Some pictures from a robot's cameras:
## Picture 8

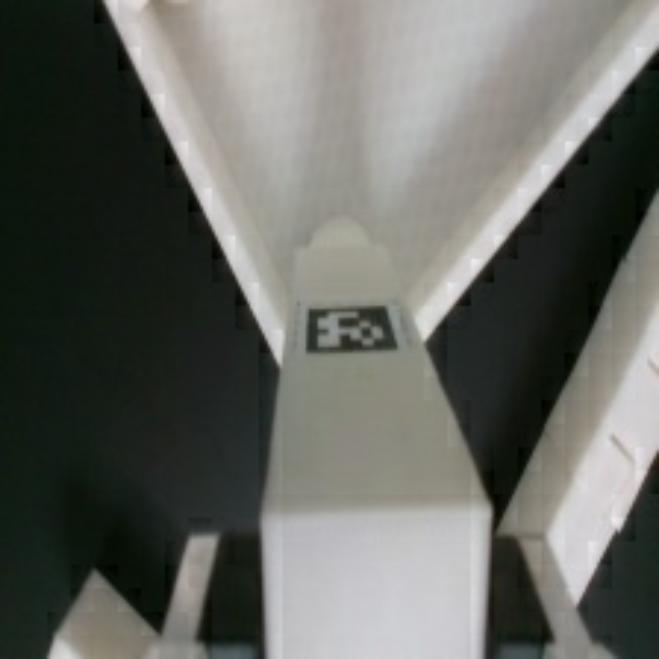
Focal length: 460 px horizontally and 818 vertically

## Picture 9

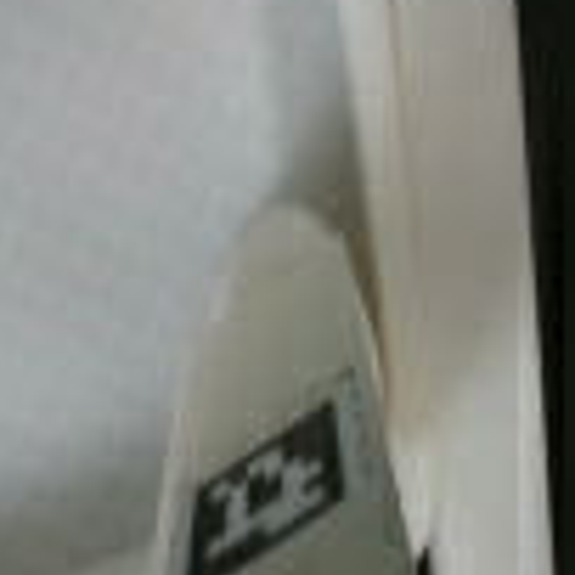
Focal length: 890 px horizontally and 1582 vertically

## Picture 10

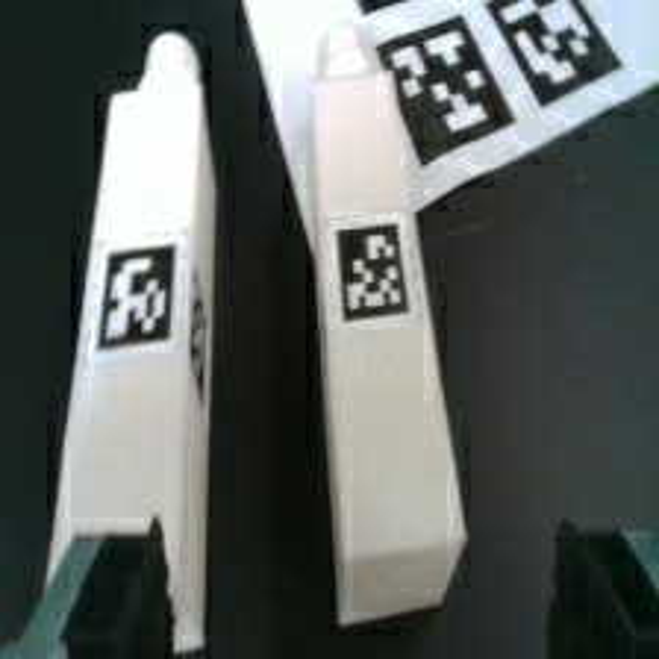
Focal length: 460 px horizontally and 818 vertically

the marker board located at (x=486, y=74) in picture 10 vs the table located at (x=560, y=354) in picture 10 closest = The table
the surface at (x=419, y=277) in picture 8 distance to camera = 19 cm
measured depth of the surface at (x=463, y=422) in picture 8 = 21 cm
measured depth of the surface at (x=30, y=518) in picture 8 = 23 cm
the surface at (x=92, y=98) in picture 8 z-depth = 20 cm
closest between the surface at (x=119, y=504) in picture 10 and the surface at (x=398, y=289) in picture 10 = The surface at (x=119, y=504) in picture 10
